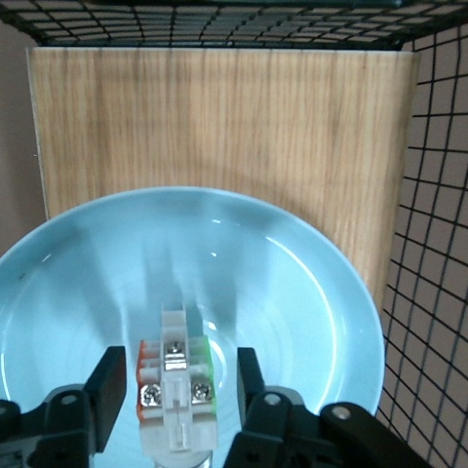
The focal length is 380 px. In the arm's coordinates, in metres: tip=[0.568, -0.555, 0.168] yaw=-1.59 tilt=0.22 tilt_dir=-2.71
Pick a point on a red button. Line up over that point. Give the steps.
Red button: pixel (141, 372)
Where the gripper would land: (180, 381)
Gap right in the picture ≈ -0.015 m
Gap up in the picture ≈ 0.013 m
Picture right, in the arm's axes = (cos(yaw), sin(yaw)) = (cos(-1.59), sin(-1.59)) = (-0.019, -1.000)
Picture up, in the arm's axes = (-sin(yaw), cos(yaw)) = (1.000, -0.019)
Move = gap right × picture right + gap up × picture up = -0.015 × (-0.019, -1.000) + 0.013 × (1.000, -0.019) = (0.013, 0.015) m
New position = tip + move = (0.568, -0.555) + (0.013, 0.015) = (0.581, -0.540) m
Length of the move = √(0.013² + 0.015²) = 0.01985 m
Lined up to begin with (within 0.02 m)? 0.01985 < 0.02, so yes
